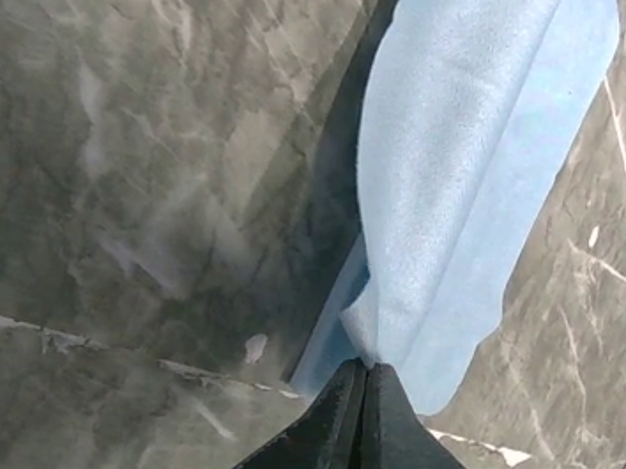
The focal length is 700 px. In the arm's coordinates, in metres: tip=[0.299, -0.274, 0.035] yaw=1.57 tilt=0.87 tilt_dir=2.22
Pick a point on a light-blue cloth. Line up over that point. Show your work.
Light-blue cloth: pixel (499, 43)
Going straight down, the gripper lands at: (299, 338)
Offset right in the picture: about 0.045 m
Offset up in the picture: about 0.066 m
Picture right, in the arm's axes = (cos(yaw), sin(yaw)) = (cos(1.57), sin(1.57)) = (0.001, 1.000)
Picture up, in the arm's axes = (-sin(yaw), cos(yaw)) = (-1.000, 0.001)
Move = offset right * picture right + offset up * picture up = 0.045 * (0.001, 1.000) + 0.066 * (-1.000, 0.001) = (-0.066, 0.045) m
New position = tip + move = (0.299, -0.274) + (-0.066, 0.045) = (0.233, -0.229) m
Length of the move = sqrt((-0.066)^2 + 0.045^2) = 0.080 m
Lined up before the move (within 0.02 m)? 0.080 >= 0.02, so no
